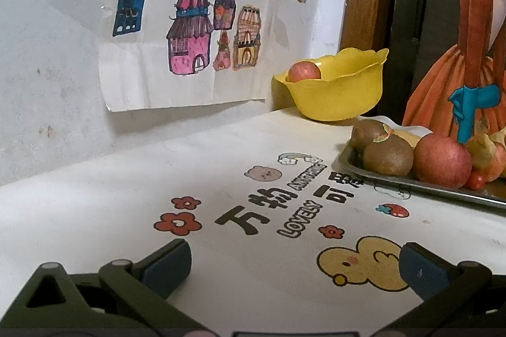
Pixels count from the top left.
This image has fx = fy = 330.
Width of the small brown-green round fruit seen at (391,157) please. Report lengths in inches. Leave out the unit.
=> 2.2
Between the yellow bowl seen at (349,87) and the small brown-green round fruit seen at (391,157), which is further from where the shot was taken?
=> yellow bowl
